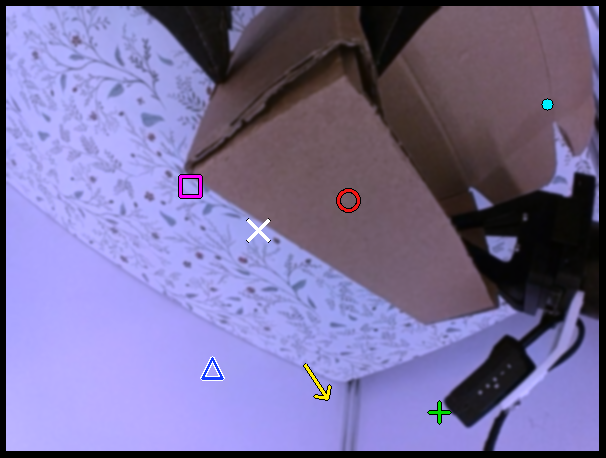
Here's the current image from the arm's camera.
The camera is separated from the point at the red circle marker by 89 mm.
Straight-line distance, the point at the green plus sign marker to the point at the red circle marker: 663 mm.
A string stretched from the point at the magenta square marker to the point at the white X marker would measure 111 mm.
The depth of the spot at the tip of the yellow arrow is 723 mm.
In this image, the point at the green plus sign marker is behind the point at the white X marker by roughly 111 mm.
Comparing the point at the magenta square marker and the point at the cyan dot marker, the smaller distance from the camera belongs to the point at the cyan dot marker.
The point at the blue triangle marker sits 587 mm from the camera.
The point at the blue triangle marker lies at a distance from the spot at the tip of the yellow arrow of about 320 mm.
